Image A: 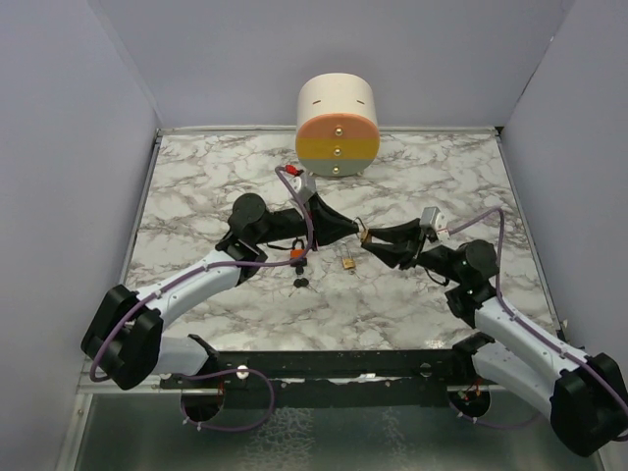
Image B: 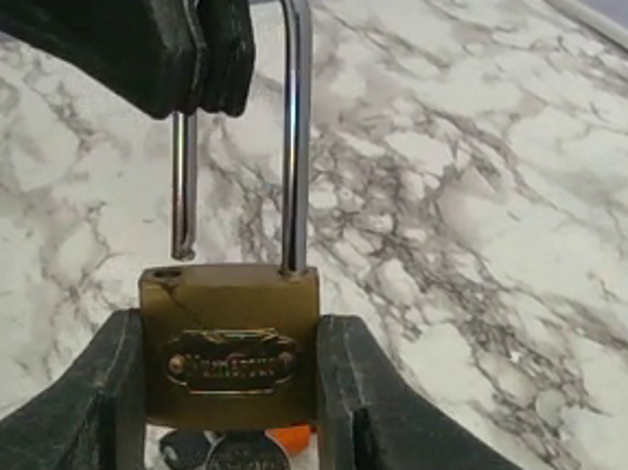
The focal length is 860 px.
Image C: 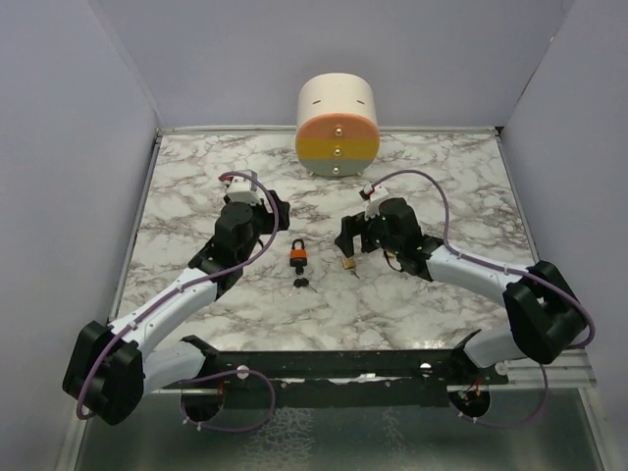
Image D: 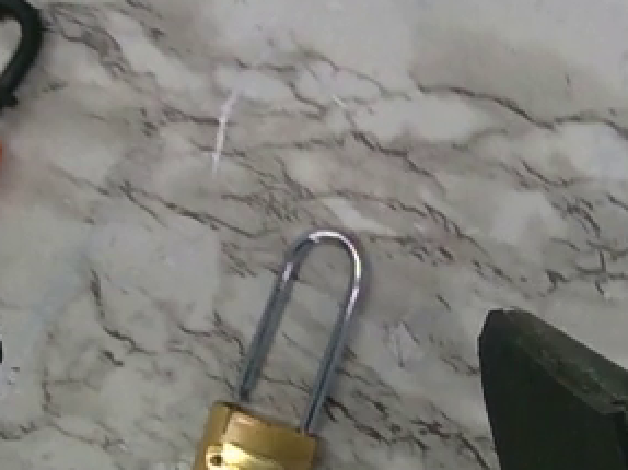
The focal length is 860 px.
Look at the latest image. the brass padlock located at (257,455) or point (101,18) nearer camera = the brass padlock located at (257,455)
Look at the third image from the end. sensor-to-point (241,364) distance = 116 mm
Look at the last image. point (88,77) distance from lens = 258 mm
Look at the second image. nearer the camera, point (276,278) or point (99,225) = point (276,278)
